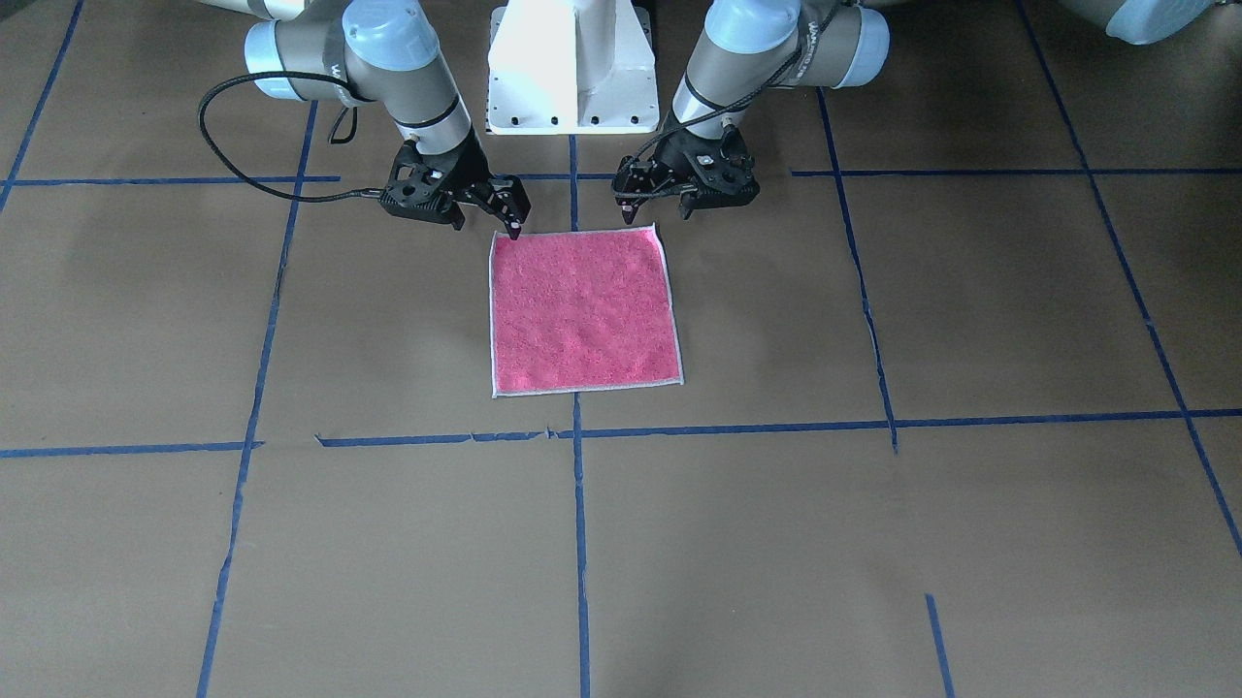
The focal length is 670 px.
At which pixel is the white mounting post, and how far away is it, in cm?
(554, 66), 100.4 cm
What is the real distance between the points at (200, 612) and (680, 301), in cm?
67.3
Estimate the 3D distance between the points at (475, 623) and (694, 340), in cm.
43.5
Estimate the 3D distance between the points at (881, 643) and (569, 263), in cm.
60.7
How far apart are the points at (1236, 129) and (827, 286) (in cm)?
80.0
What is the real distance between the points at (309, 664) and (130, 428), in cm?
37.0
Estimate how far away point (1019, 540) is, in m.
0.808
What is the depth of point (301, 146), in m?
1.005
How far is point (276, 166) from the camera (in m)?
0.977
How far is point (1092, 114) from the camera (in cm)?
108.9
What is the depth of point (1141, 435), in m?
0.870
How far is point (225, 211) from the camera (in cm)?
94.7
